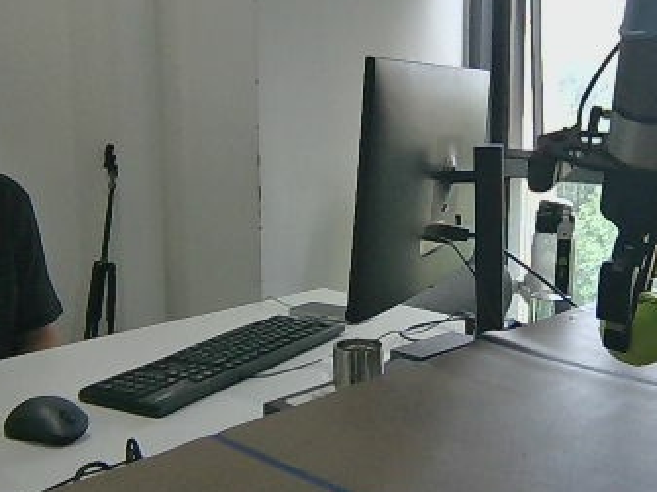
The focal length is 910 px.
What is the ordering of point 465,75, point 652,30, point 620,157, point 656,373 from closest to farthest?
1. point 652,30
2. point 620,157
3. point 656,373
4. point 465,75

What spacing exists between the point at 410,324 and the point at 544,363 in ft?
1.785

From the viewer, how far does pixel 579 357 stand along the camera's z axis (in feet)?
3.469

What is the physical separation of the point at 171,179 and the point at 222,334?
1.270 metres

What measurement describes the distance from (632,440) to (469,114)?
2.180 ft

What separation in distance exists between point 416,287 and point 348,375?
0.809ft

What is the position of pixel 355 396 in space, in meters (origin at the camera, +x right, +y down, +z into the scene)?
(0.028, 0.154, 0.936)

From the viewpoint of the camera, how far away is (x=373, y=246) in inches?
42.79

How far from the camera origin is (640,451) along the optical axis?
774mm

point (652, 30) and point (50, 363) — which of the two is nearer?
point (652, 30)

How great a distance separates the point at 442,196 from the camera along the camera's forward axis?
4.190 ft

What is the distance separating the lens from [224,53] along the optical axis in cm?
246.8

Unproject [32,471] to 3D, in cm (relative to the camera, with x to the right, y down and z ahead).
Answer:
(-31.3, 24.0, 101.1)

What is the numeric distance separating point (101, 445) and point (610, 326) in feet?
1.986

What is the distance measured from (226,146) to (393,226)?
145.4cm

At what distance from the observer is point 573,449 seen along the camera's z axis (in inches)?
30.89

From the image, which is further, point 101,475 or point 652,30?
point 101,475

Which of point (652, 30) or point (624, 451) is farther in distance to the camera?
point (624, 451)

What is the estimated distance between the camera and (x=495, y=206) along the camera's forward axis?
49.43 inches

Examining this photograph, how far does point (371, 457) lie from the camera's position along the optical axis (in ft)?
2.562

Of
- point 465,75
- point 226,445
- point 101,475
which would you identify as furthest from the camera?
point 465,75

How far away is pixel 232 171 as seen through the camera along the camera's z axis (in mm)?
2514

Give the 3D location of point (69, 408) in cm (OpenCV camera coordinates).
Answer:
(-30.6, 19.4, 112.7)
